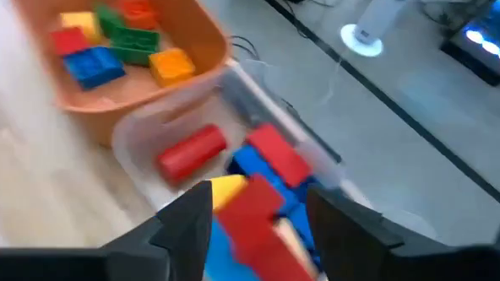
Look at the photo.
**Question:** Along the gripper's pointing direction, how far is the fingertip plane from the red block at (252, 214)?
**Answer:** 6.5 cm.

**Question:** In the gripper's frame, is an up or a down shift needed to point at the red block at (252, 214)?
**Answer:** Down.

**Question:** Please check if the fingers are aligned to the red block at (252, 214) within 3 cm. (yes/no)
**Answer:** No.

